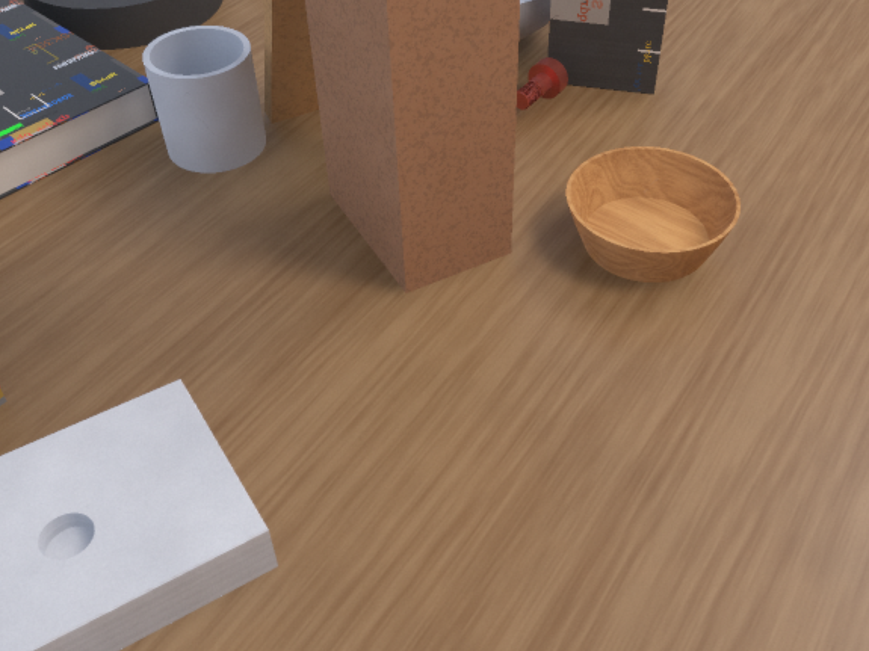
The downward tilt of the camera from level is 45 degrees.
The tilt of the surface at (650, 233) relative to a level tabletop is 0 degrees.
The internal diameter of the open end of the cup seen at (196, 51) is 41 mm.
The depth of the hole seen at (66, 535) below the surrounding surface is 7 mm.
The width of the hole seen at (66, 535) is 16 mm.
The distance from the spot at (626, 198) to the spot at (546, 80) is 89 mm.
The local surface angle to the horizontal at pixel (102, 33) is 90 degrees.
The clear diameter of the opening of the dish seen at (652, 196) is 68 mm.
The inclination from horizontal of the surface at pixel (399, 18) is 90 degrees.
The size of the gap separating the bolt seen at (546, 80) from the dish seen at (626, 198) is 69 mm.
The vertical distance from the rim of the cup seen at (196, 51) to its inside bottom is 43 mm.
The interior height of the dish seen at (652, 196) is 21 mm.
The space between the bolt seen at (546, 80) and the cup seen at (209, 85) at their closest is 121 mm.
